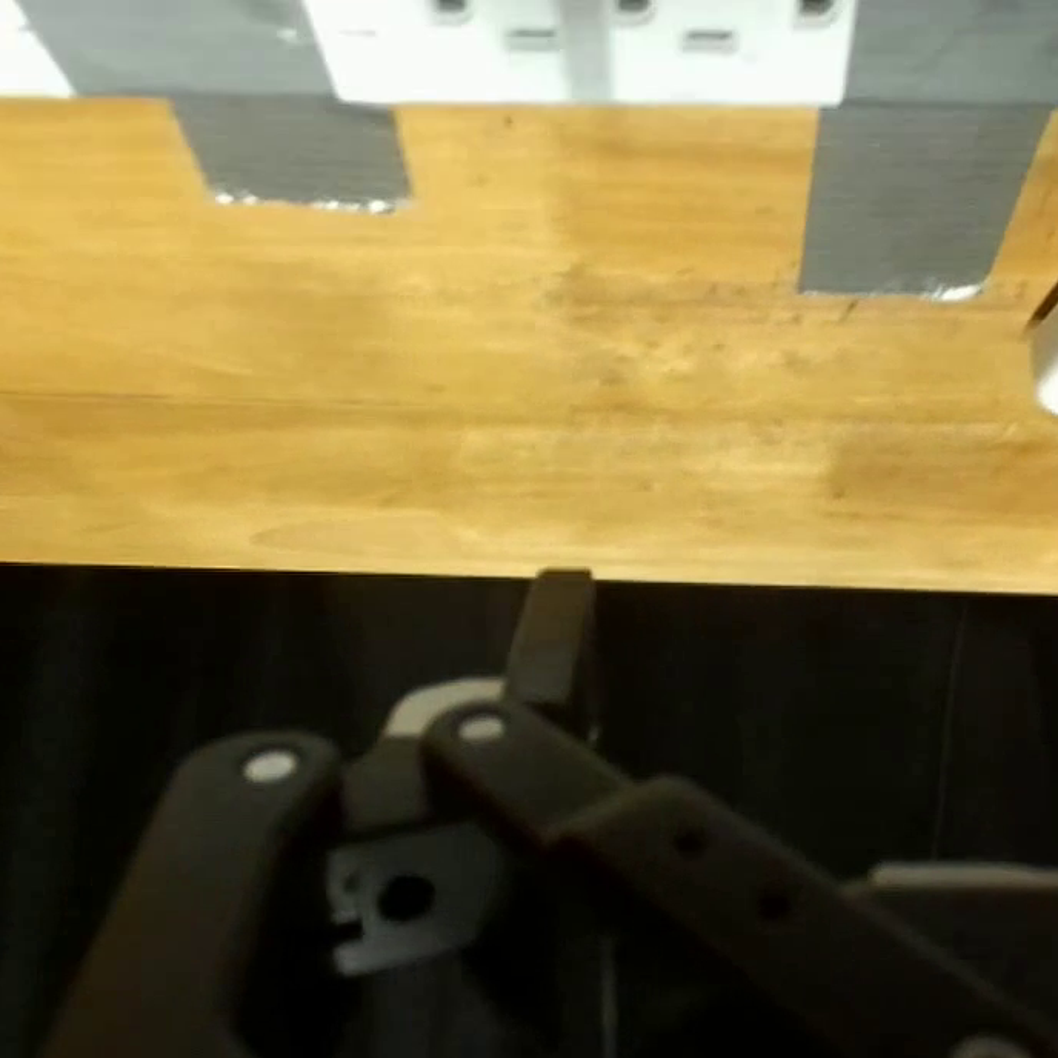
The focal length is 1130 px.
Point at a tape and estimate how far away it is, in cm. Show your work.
Location: (289, 148)
Edges: (188, 143), (401, 157)
Size in the image = sqrt((401 - 188)**2 + (157 - 143)**2) = 213 px
True size ~ 4.7 cm
Depth = focal length * true size / size in the image = 1130 * 4.7 / 213 = 24.9 cm
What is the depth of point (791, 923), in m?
0.08
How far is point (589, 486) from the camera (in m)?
0.41
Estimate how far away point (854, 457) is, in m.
0.39
